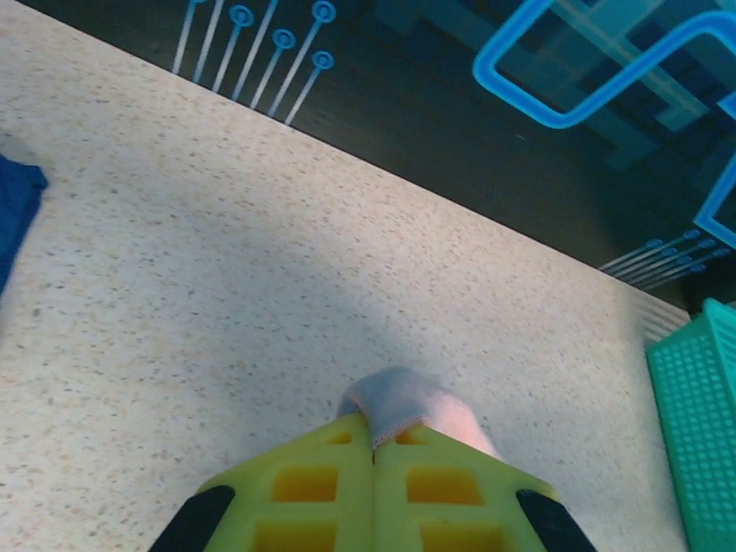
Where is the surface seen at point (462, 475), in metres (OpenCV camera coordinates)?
(0.015, 0.031, 0.069)

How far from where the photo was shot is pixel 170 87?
1.304 ft

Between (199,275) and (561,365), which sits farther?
(561,365)

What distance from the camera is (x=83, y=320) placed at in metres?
0.291

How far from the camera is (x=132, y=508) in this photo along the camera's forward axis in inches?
10.45

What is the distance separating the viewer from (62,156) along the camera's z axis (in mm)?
324

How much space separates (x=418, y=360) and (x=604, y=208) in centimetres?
31.6

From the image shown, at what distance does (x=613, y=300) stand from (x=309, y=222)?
0.483 meters

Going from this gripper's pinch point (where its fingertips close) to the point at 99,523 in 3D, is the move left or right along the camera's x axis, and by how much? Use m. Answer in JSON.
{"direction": "left", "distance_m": 0.156}

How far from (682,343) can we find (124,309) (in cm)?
64.9

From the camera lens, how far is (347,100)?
16.74 inches

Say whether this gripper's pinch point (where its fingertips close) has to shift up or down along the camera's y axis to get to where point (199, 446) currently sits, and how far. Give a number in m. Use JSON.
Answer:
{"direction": "down", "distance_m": 0.080}

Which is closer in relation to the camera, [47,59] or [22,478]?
[22,478]

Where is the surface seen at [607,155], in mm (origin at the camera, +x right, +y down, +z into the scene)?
(254, -127, 470)

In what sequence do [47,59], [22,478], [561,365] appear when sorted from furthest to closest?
[561,365]
[47,59]
[22,478]

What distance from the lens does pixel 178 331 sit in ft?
1.049

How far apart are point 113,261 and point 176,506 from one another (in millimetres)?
170

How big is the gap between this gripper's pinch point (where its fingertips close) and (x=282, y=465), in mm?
28

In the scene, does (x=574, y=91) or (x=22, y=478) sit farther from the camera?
(x=574, y=91)

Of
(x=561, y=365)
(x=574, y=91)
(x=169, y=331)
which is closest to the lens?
(x=169, y=331)

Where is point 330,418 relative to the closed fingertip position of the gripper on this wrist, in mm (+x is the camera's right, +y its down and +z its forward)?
(-31, 79, 261)

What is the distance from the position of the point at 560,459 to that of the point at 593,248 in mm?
295

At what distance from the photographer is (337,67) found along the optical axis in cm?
39.5

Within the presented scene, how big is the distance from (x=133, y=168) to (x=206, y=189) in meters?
0.056

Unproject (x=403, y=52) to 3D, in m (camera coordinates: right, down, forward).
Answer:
(0.030, -0.191, 0.380)

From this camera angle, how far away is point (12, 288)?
0.909ft

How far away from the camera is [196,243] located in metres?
0.353
